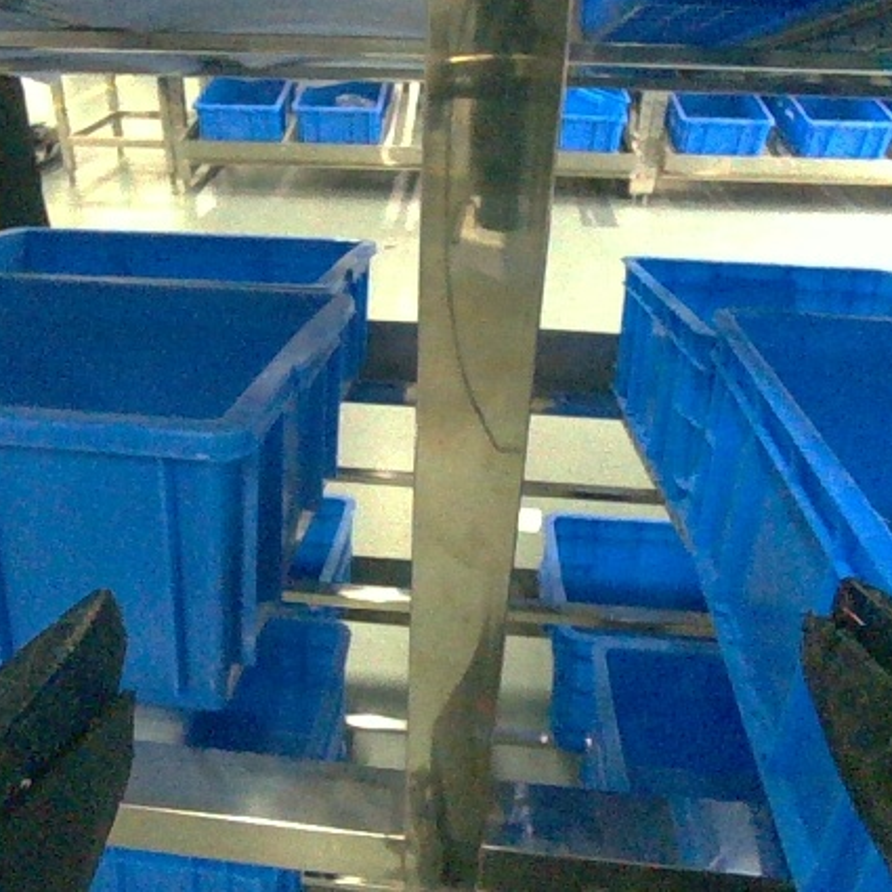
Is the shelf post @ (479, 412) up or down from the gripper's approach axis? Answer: down
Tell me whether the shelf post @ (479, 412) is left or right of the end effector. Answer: right
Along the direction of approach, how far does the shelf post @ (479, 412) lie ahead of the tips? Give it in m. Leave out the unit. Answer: 0.174
